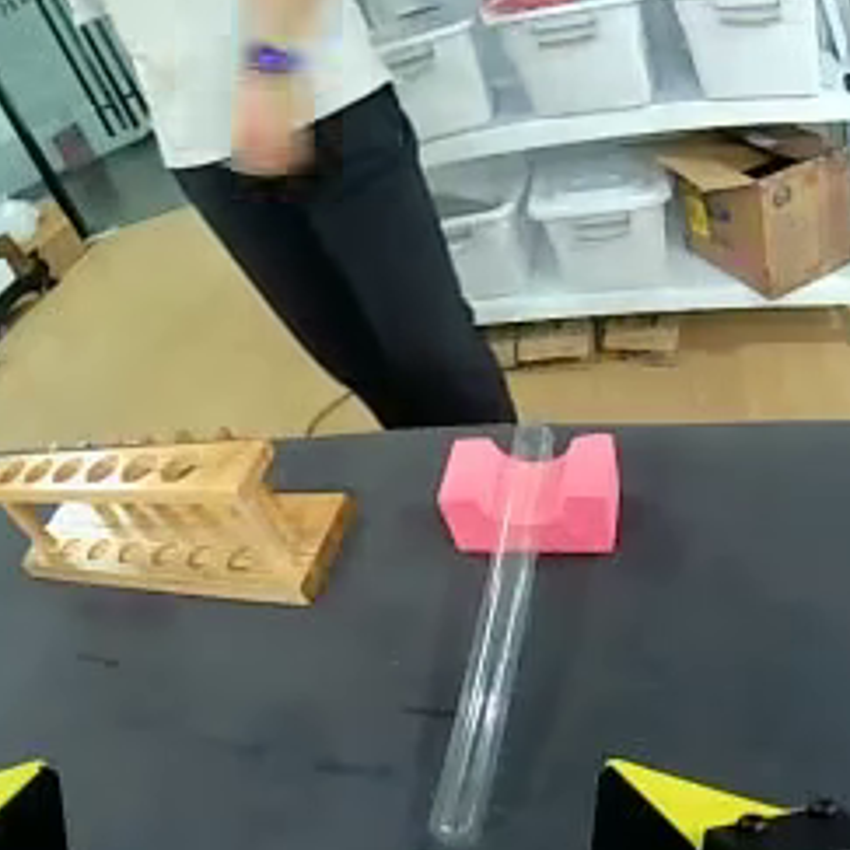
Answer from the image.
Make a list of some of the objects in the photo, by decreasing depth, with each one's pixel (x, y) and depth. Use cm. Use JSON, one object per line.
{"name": "cardboard box", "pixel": [561, 341], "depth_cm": 164.5}
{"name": "white plastic storage bin", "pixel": [491, 257], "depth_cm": 158.1}
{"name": "cardboard box", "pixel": [634, 334], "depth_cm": 155.8}
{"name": "white plastic storage bin", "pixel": [603, 215], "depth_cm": 137.7}
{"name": "white plastic storage bin", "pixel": [431, 57], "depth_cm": 123.8}
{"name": "pink foam block", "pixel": [568, 501], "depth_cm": 32.1}

